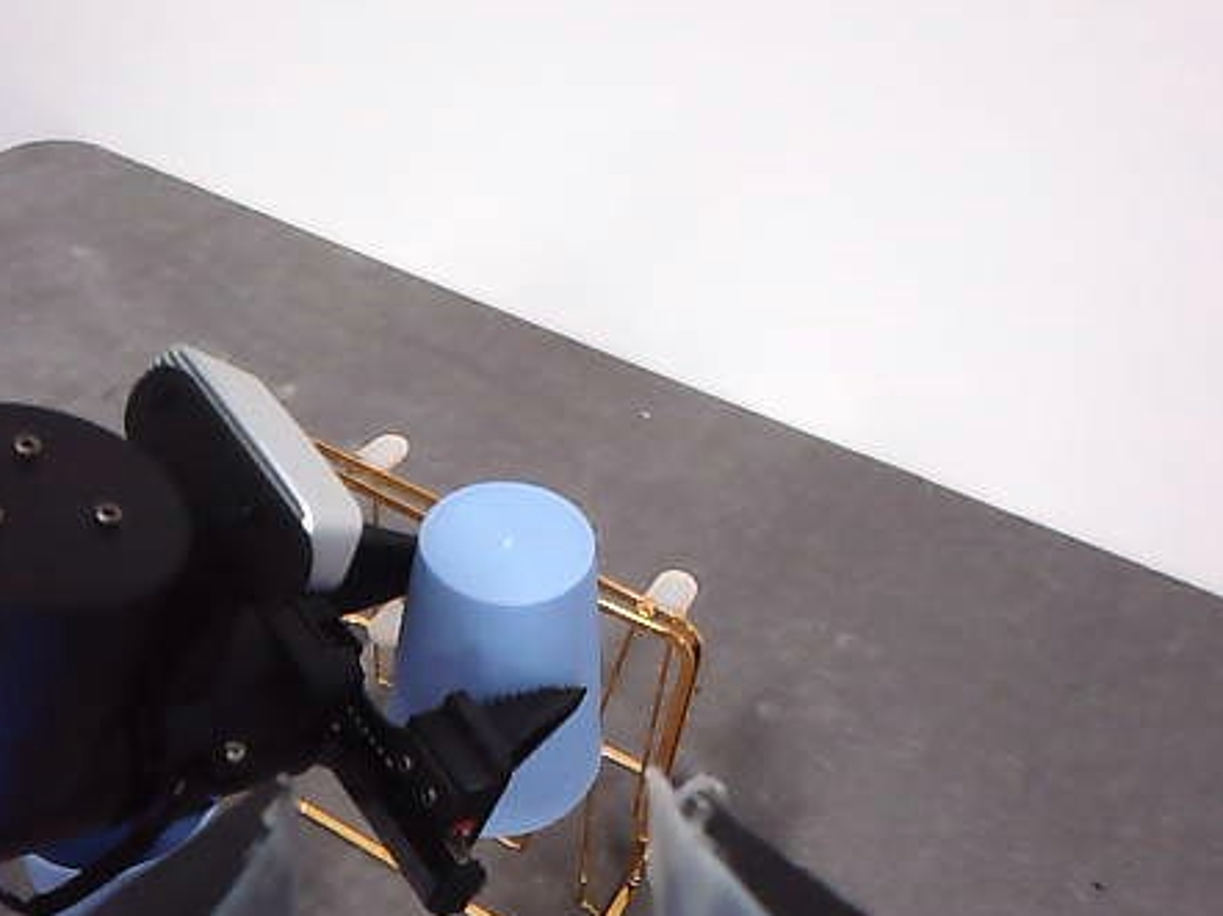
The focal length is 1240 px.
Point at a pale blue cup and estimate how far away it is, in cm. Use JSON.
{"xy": [504, 588], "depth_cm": 33.5}
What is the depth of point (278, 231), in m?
1.042
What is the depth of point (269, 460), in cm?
31.0
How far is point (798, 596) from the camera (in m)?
0.772
